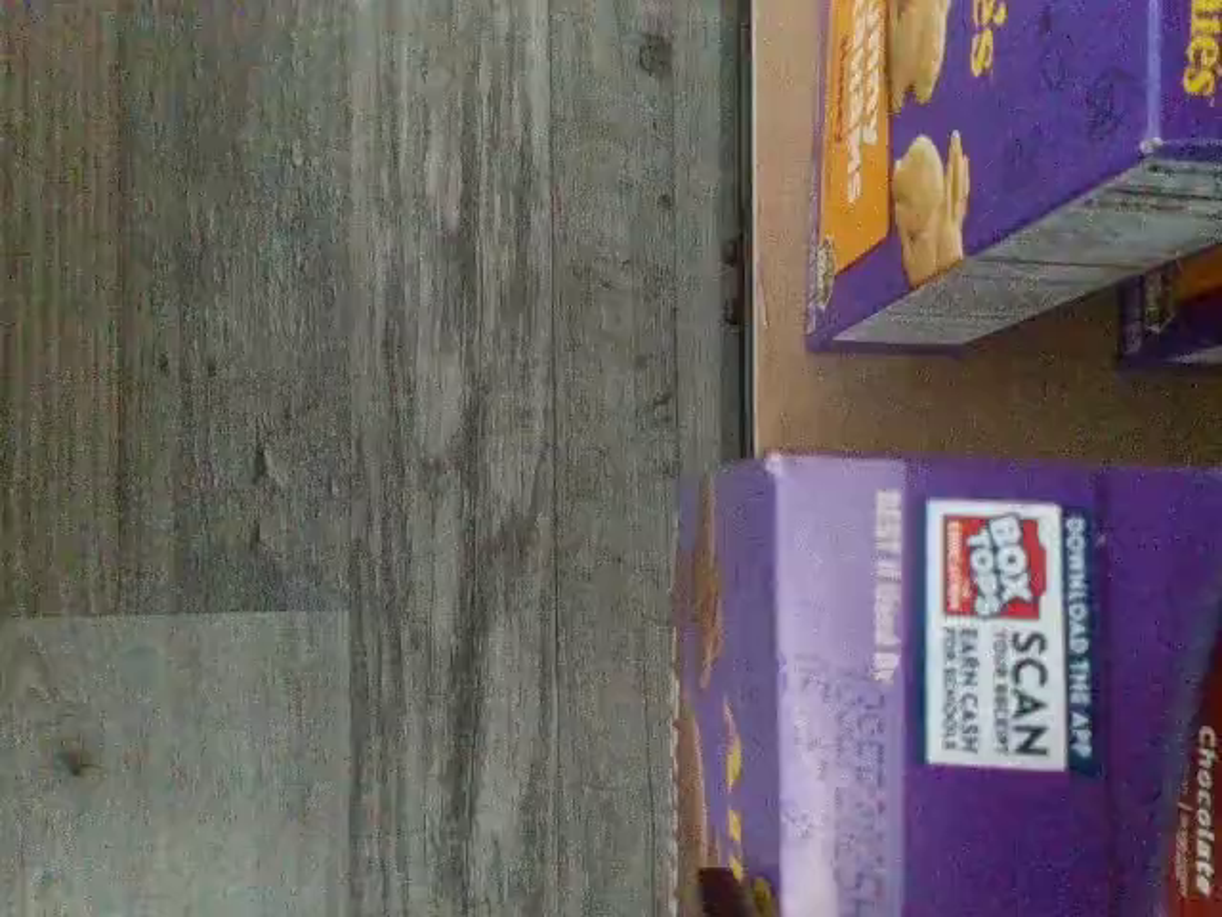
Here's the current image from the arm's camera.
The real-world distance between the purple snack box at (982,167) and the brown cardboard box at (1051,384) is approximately 16.4 centimetres.
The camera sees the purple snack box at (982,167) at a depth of 23.6 centimetres.
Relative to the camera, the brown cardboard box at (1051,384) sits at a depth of 38.2 centimetres.
